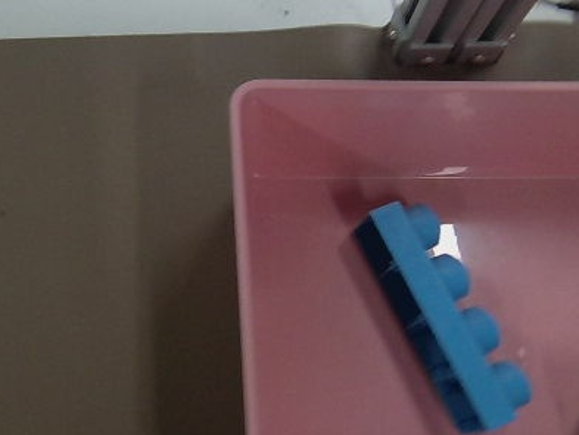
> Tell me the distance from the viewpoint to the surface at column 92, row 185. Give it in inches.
Around 15.7 inches.
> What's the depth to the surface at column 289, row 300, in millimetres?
Around 389 millimetres.
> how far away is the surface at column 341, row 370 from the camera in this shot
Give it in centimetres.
Around 38.1 centimetres.
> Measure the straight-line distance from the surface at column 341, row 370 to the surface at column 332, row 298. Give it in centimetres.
Around 4.1 centimetres.
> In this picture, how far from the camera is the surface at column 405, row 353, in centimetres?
Around 38.9 centimetres.
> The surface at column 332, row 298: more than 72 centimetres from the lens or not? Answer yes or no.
No.
